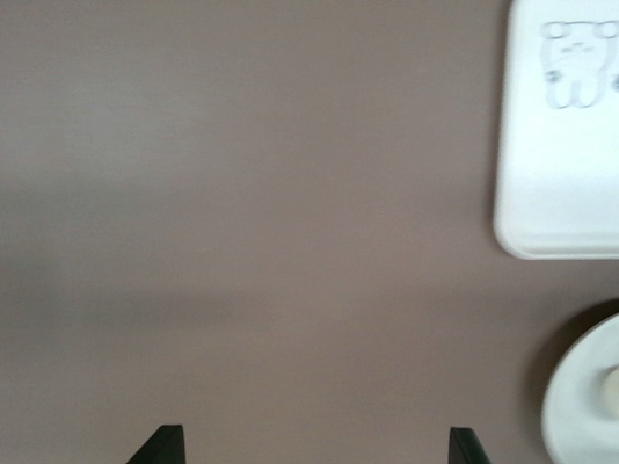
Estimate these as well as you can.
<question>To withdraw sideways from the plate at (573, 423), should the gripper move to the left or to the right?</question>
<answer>left</answer>
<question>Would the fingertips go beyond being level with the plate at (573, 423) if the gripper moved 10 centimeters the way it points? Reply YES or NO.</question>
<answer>NO</answer>
